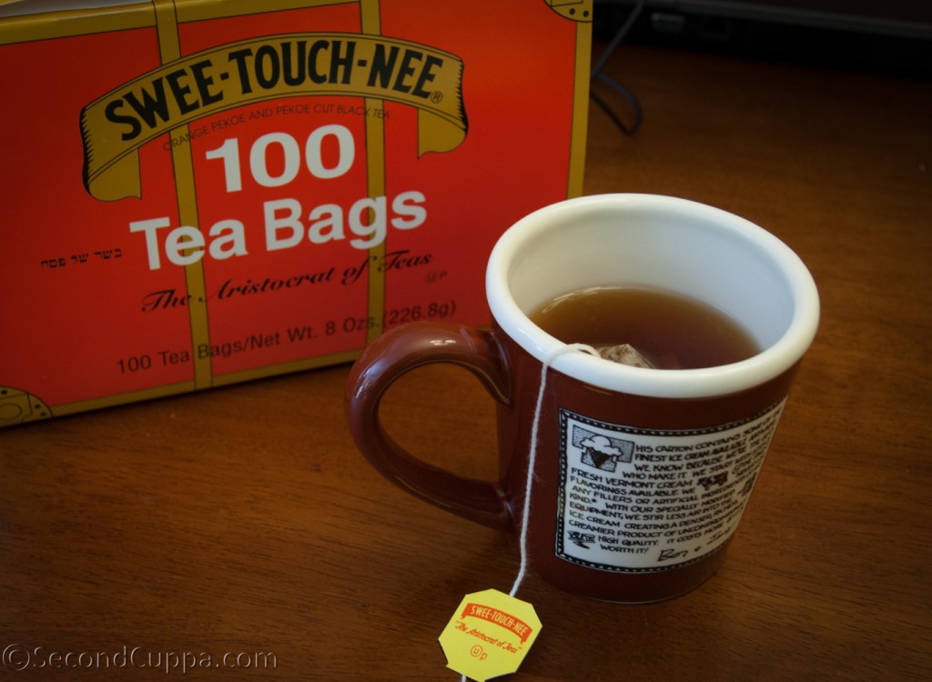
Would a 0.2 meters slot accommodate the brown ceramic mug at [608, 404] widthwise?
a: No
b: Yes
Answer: b
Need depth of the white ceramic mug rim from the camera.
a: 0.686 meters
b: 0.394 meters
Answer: b
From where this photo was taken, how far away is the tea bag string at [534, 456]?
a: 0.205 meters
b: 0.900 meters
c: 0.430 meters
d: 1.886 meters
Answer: c
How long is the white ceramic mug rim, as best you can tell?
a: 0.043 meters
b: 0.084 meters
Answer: b
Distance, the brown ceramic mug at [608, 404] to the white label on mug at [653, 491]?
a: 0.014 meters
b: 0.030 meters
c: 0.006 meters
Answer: b
